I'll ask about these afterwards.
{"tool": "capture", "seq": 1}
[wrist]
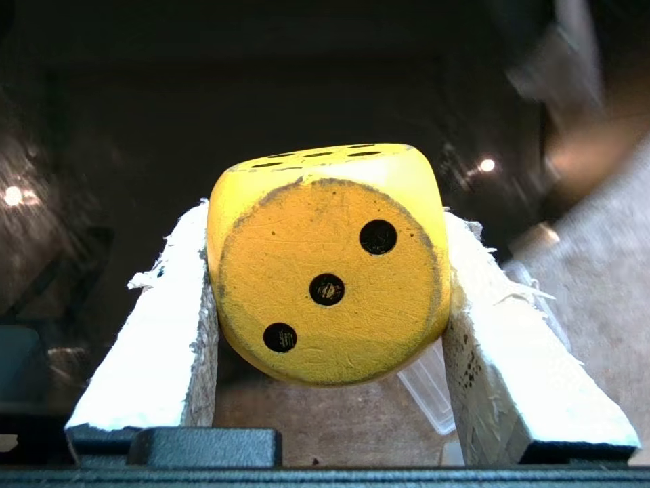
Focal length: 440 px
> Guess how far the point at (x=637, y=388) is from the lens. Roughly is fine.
Roughly 93 centimeters.
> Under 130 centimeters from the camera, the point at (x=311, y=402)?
Yes.
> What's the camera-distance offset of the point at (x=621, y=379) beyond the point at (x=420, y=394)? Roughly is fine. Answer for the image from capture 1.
Roughly 14 centimeters.
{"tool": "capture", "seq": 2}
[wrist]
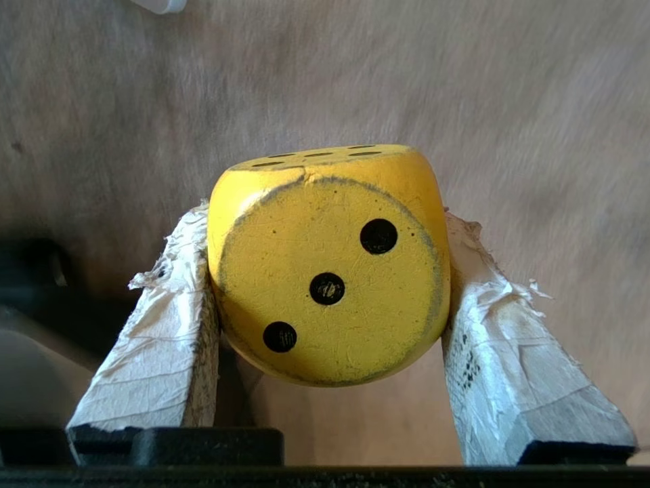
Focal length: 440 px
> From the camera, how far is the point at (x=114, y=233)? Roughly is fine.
Roughly 56 centimeters.
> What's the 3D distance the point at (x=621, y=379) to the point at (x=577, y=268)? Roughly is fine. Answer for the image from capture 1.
Roughly 27 centimeters.
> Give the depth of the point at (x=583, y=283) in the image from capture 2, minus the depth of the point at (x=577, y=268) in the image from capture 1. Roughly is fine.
-23 centimeters.
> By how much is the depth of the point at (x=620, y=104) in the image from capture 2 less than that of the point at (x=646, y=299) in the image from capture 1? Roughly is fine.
34 centimeters.
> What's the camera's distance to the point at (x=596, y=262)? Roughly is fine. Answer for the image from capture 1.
Roughly 87 centimeters.
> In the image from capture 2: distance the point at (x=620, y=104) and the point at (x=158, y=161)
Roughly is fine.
Roughly 57 centimeters.
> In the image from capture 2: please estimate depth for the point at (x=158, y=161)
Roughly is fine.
Roughly 53 centimeters.
